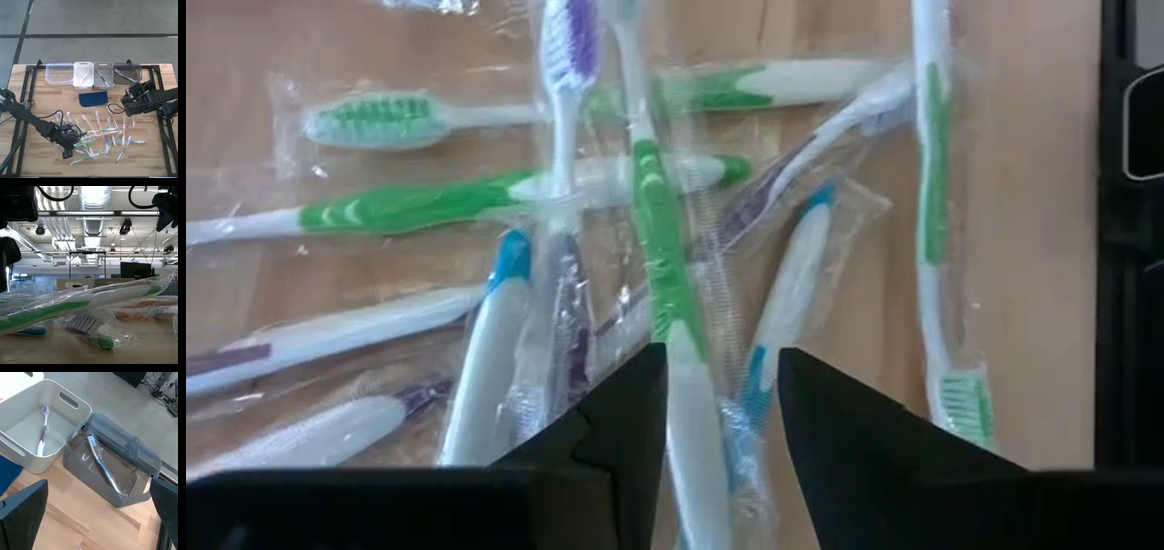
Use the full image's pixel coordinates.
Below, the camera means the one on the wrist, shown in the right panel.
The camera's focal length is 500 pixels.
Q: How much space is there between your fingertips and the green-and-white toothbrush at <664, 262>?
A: 1.4 in.
